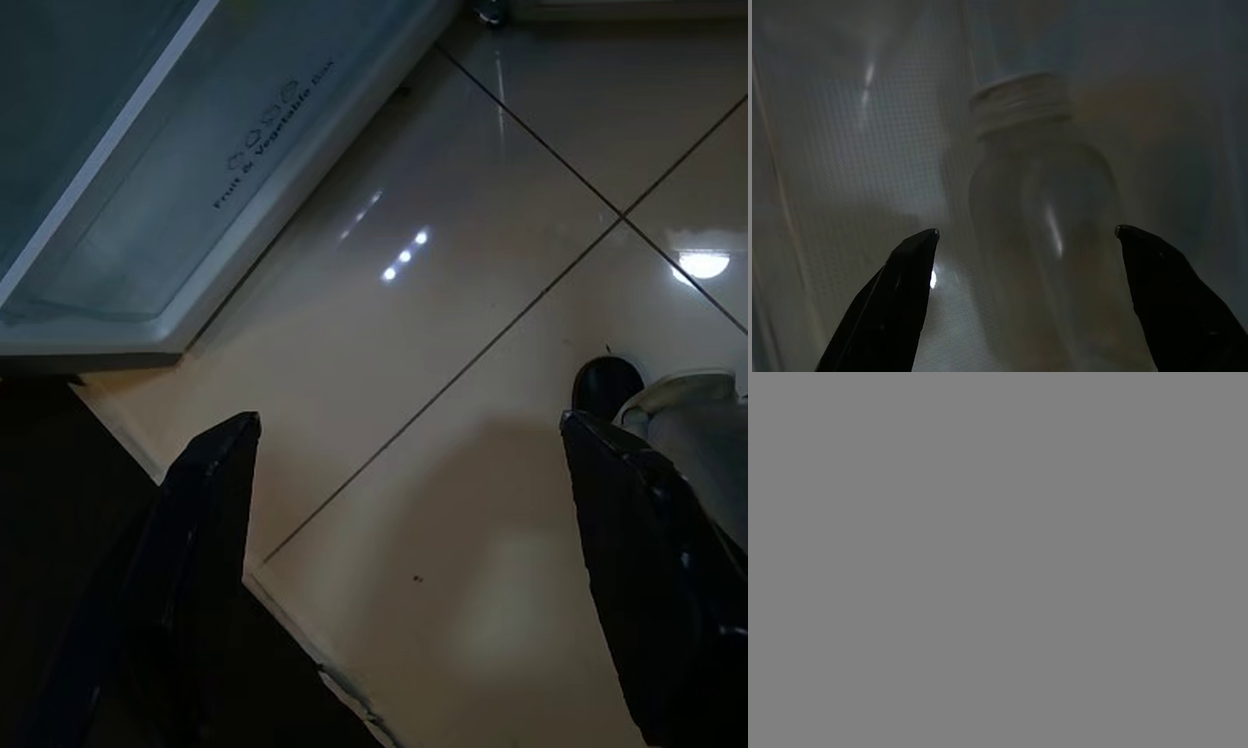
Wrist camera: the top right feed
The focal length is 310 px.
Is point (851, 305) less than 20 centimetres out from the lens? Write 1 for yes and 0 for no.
1
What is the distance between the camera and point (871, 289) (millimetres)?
76 millimetres
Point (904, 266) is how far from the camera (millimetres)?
82 millimetres
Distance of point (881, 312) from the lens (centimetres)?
7 centimetres
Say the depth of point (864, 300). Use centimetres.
7 centimetres
